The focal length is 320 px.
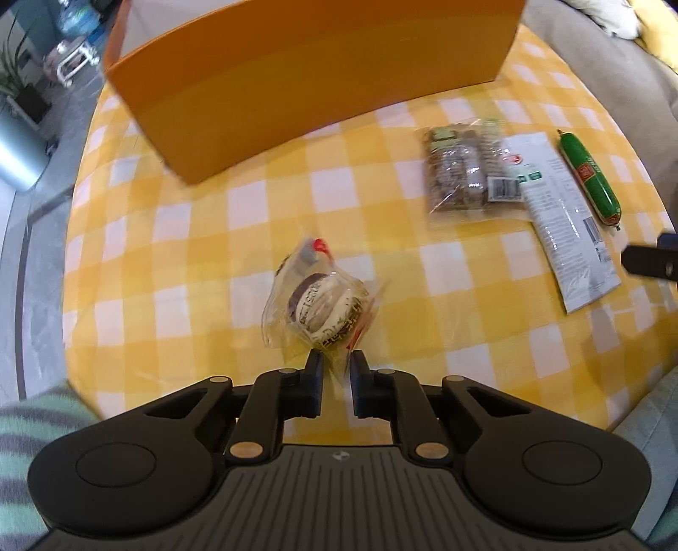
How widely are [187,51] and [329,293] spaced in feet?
0.462

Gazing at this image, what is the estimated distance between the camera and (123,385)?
0.165 metres

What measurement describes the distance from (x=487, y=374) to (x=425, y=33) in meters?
0.223

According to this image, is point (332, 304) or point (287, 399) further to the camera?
point (332, 304)

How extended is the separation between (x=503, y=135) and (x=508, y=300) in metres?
0.125

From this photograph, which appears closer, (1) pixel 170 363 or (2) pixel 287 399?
(2) pixel 287 399

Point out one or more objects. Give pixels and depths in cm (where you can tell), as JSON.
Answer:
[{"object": "yellow checked tablecloth", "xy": [203, 271], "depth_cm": 18.5}, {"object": "grey bin", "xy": [18, 156]}, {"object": "clear-wrapped round pastry", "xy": [326, 307]}]

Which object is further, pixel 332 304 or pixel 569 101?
pixel 569 101

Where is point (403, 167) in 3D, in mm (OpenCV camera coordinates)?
(42, -79, 202)

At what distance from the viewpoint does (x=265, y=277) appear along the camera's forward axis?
18.3 cm

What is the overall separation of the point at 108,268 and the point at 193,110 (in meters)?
0.131

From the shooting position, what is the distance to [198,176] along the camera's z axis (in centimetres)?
19.7

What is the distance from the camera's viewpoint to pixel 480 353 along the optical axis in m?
0.167

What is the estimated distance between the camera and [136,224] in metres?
0.195

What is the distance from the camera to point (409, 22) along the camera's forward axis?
14.6 cm

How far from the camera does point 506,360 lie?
165mm

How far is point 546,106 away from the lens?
0.222 metres

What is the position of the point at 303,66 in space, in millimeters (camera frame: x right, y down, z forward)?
(-22, -128, 154)
